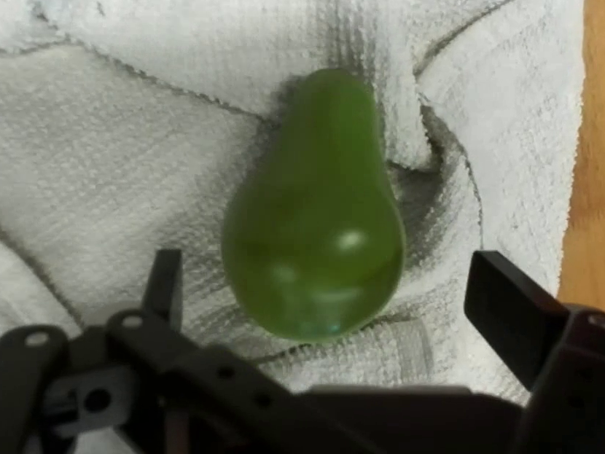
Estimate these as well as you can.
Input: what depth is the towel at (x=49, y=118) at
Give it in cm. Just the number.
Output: 19.1
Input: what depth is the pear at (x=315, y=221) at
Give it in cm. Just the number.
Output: 15.6
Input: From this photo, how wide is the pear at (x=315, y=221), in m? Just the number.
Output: 0.056
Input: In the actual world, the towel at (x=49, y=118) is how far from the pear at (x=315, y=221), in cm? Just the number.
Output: 10.2
